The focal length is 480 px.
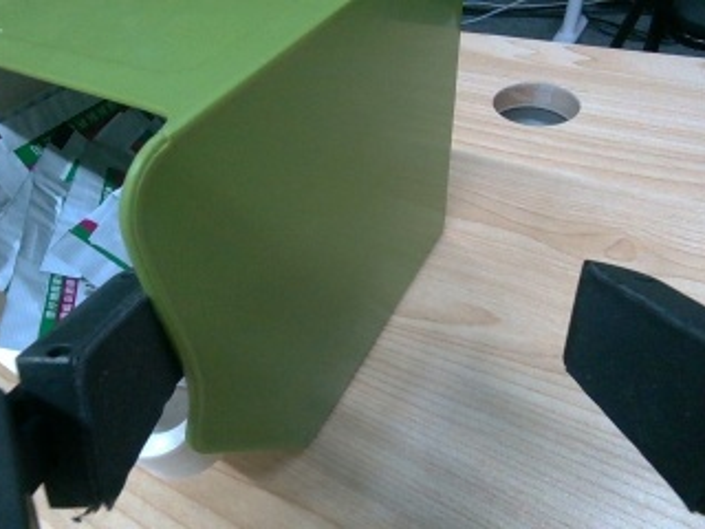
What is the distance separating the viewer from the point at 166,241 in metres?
0.073

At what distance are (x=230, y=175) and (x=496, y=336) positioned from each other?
14.0 centimetres

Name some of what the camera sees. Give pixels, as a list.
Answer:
- silver packets [42,236]

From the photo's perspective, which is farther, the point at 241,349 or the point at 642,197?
the point at 642,197

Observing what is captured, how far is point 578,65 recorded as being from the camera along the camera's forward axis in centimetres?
32.3

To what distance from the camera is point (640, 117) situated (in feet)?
0.913

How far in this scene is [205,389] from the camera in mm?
97

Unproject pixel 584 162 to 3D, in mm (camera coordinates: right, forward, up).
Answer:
(122, 257, 54)

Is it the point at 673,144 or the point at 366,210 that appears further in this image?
the point at 673,144

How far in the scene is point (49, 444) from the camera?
0.199 ft

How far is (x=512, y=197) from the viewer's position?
243mm

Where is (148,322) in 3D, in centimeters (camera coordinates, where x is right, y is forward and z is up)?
(-3.2, 7.3, -0.9)

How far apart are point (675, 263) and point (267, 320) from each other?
184mm

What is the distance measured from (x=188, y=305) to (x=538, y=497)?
129 millimetres

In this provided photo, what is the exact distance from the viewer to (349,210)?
12.9cm

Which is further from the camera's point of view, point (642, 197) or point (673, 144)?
point (673, 144)

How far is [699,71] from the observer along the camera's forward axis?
30.5 centimetres

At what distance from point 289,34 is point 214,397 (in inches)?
2.94
